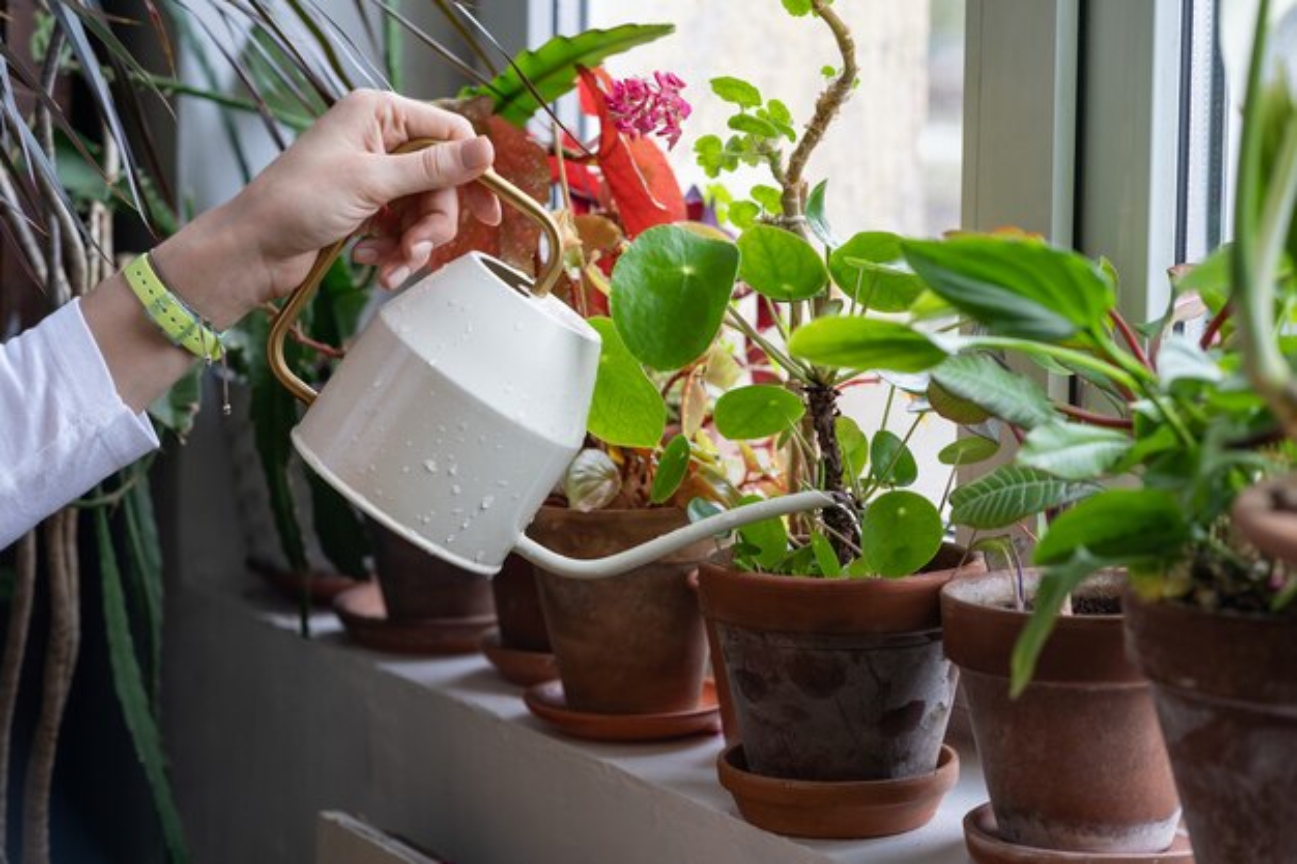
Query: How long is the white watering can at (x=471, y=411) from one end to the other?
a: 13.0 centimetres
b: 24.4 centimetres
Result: b: 24.4 centimetres
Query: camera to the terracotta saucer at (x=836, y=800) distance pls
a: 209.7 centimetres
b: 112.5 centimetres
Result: b: 112.5 centimetres
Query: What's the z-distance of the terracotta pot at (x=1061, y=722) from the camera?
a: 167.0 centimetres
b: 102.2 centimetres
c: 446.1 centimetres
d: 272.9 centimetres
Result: b: 102.2 centimetres
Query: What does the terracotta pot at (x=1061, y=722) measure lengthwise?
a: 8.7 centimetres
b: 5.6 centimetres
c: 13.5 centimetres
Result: c: 13.5 centimetres
